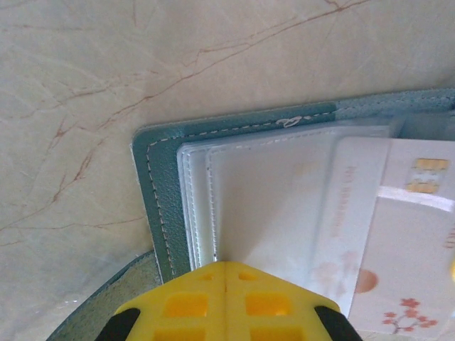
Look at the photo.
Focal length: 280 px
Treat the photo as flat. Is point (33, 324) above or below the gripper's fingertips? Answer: below
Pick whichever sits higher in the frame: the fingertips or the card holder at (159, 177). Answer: the card holder at (159, 177)
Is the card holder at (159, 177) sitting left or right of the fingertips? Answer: left
